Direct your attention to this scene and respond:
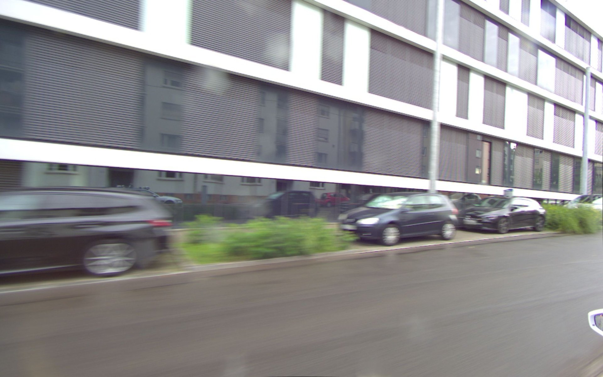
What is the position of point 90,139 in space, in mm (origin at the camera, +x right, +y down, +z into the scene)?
(-6418, -1476, 9305)

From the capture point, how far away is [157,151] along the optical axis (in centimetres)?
1020

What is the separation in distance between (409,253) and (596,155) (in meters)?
32.2

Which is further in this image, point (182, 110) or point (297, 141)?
point (297, 141)

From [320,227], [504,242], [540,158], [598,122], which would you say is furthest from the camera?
[598,122]

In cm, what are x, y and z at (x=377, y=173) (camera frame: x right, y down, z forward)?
(347, -81, 1469)

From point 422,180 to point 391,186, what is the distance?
195 centimetres

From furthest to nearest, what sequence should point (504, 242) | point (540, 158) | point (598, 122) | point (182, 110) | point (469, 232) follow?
point (598, 122)
point (540, 158)
point (469, 232)
point (182, 110)
point (504, 242)

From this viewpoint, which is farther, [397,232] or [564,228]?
[564,228]

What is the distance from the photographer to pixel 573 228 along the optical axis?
13275 millimetres

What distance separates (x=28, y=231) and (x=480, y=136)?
21.8m

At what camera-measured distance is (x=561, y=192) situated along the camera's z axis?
24.9 m

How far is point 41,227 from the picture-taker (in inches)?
188

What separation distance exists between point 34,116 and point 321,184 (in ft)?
99.4

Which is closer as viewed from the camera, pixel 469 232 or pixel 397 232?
pixel 397 232

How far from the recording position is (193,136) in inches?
423

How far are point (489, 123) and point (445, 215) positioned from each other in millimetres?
13586

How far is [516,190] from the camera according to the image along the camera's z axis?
69.8ft

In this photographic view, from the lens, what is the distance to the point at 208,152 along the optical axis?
36.4ft

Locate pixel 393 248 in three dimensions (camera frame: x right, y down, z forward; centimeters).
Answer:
(238, 148, 820)

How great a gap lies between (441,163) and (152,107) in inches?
585

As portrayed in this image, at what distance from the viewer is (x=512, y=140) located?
21.6 meters

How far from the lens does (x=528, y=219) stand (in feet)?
42.7
